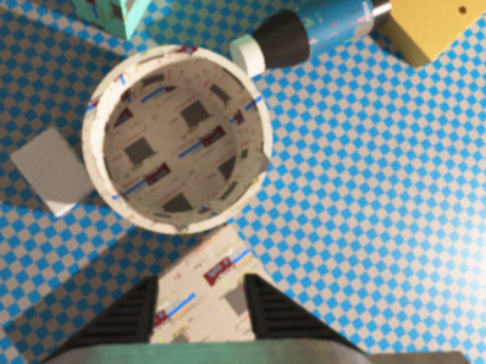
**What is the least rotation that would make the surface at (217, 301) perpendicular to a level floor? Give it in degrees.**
90°

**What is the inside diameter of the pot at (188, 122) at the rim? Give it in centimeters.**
10.3 cm

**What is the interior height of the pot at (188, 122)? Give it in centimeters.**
7.4 cm

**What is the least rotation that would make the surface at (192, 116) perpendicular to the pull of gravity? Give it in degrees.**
0°

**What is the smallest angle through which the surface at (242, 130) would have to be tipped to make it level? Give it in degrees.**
87°

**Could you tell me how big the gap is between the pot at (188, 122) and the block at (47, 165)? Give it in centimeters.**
0.7 cm

